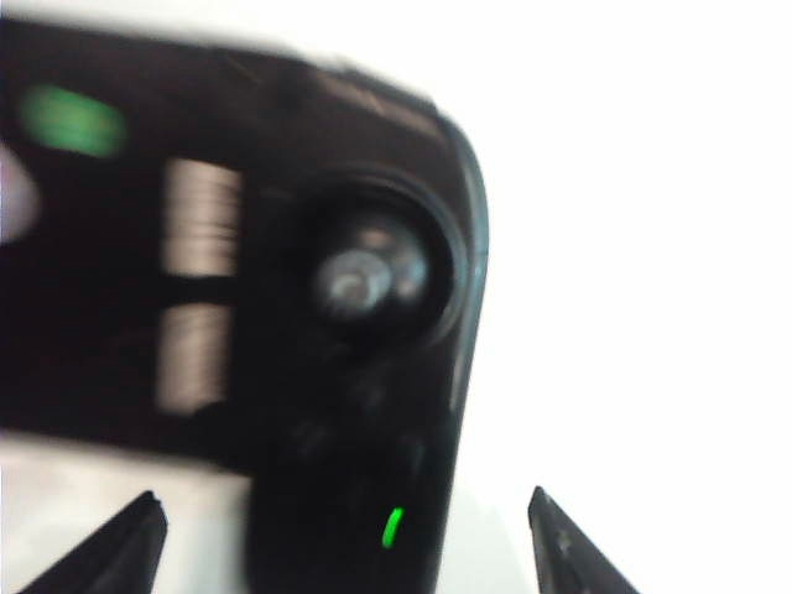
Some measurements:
The off-center distance of the remote control at 249,311 from the gripper centerline is 1.8 centimetres to the left.
In the wrist view, the vertical jog that puts the tool tip in line with the remote control at 249,311 is 2.8 centimetres up.
